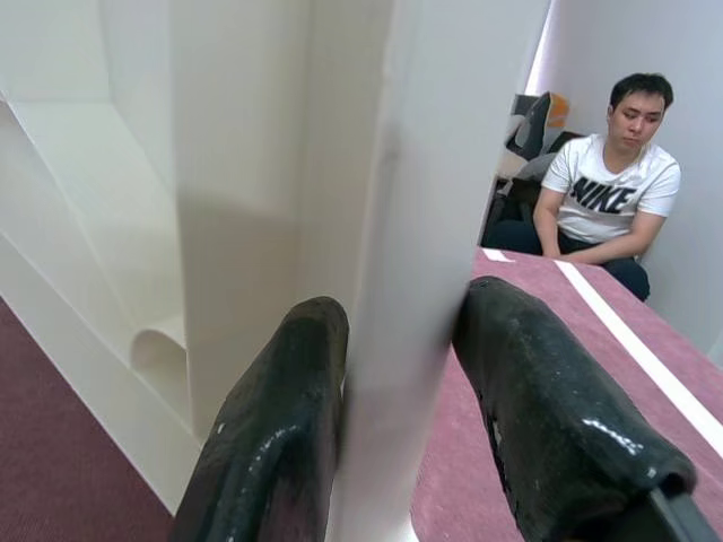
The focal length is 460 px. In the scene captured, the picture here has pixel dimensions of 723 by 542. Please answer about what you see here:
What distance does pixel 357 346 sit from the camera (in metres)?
0.081

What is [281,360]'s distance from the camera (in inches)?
2.75

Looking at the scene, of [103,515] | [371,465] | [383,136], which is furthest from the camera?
[103,515]

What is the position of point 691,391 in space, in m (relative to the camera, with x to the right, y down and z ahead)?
(0.282, 0.108, 0.386)

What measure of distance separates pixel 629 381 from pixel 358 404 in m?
0.390

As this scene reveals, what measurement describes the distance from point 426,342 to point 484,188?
0.031m

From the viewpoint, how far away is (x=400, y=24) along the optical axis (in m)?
0.063

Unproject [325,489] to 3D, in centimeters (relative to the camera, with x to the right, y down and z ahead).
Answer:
(-0.5, 3.5, 7.0)

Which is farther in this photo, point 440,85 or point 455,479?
point 455,479

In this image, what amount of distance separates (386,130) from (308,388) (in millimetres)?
40

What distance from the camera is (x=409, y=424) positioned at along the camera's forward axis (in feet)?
0.311

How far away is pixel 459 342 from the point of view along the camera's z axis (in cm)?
9.5

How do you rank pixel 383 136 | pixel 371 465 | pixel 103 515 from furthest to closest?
pixel 103 515 → pixel 371 465 → pixel 383 136

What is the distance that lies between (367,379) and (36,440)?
0.744 feet

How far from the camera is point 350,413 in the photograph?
8.5 cm

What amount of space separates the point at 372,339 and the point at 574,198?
1.565m

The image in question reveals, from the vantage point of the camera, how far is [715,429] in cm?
34.0

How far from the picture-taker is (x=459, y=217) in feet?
0.261

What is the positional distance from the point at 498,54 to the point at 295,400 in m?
0.062

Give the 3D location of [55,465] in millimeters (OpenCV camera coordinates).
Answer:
(-146, 96, 217)

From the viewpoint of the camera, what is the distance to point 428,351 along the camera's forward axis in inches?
3.52

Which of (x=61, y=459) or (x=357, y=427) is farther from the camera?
(x=61, y=459)

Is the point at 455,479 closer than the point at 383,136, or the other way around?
the point at 383,136
